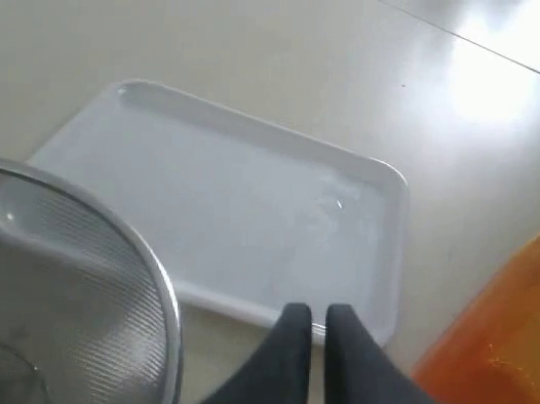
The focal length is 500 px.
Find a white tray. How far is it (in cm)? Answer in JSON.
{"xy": [206, 205], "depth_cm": 35.6}
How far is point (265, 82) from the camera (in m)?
0.490
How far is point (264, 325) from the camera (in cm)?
29.6
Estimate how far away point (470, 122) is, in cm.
53.6
